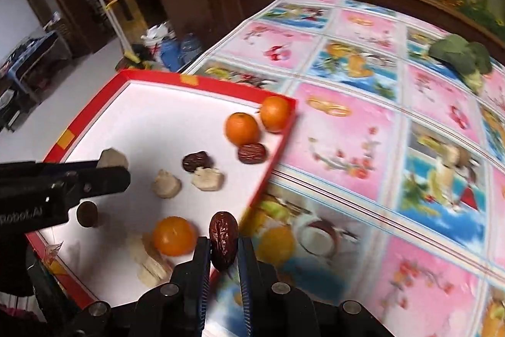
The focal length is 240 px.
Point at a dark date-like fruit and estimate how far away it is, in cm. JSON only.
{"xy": [223, 224], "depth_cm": 12.7}
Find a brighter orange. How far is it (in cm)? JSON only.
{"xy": [174, 235], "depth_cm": 17.2}
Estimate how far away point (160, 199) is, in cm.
21.5
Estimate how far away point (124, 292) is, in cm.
17.8
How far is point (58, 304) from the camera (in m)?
0.18
